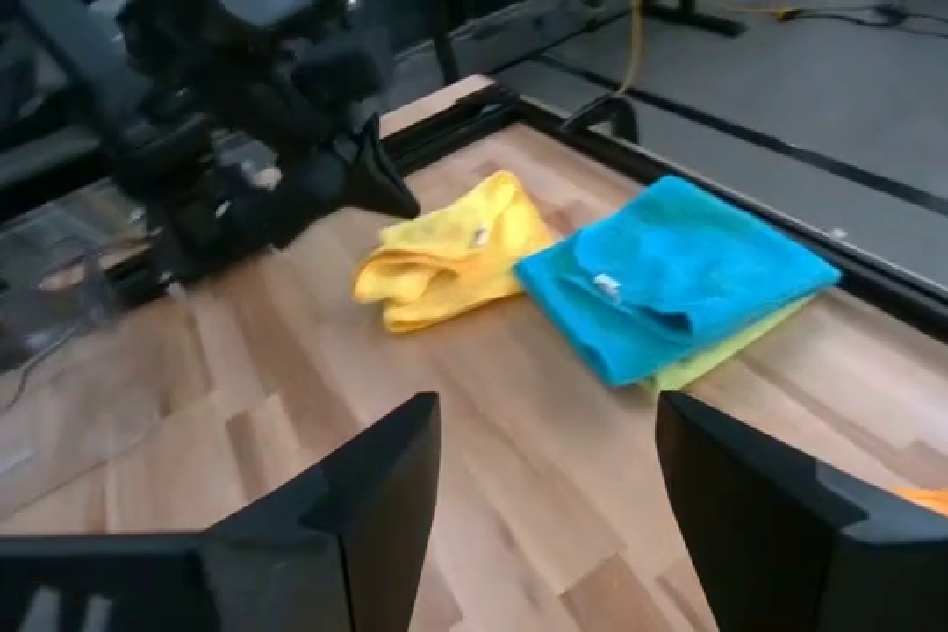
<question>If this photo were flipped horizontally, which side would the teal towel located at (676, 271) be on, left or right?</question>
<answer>left</answer>
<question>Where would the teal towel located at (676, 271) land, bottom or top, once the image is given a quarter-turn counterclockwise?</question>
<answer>top</answer>
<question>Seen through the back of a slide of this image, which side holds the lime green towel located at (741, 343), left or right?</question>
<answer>left</answer>
